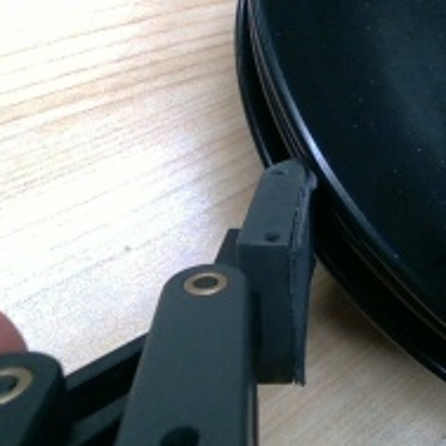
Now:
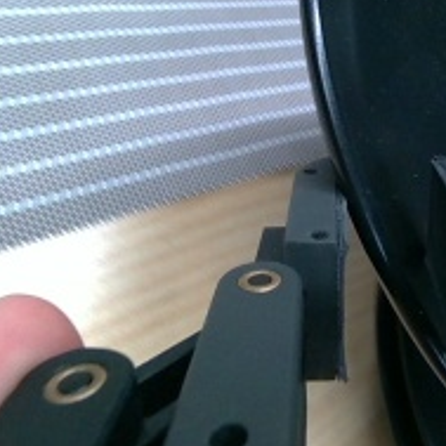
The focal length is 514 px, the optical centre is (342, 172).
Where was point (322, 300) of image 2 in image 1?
on the gripper
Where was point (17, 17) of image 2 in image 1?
out of view
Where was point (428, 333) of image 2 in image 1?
on the gripper
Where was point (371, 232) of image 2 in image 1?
on the gripper
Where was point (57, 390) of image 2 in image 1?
on the gripper
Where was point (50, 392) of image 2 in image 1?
on the gripper
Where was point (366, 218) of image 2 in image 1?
on the gripper
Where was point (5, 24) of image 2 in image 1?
out of view
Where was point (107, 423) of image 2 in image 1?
on the gripper
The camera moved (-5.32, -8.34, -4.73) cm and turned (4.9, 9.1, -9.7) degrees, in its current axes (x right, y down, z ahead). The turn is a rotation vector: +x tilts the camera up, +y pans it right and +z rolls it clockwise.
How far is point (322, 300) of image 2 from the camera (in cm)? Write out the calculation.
In image 1: it moves with the camera, so can't triangulate
Depth ≈ 7.8 cm
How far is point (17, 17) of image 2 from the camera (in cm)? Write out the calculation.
In image 1: out of view, so can't triangulate
Depth ≈ 19.1 cm
